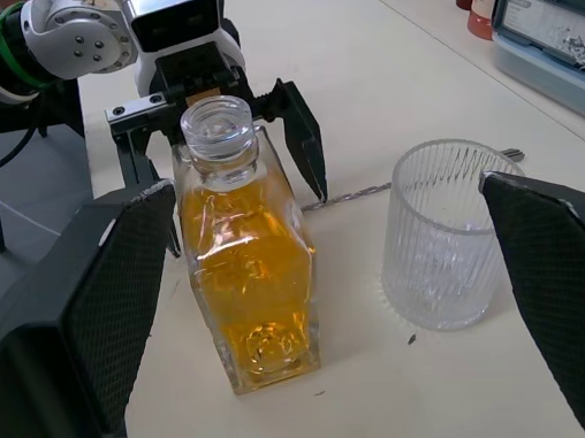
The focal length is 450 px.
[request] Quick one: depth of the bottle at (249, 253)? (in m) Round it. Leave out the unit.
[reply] 0.18
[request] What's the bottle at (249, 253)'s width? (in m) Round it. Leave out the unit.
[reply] 0.05
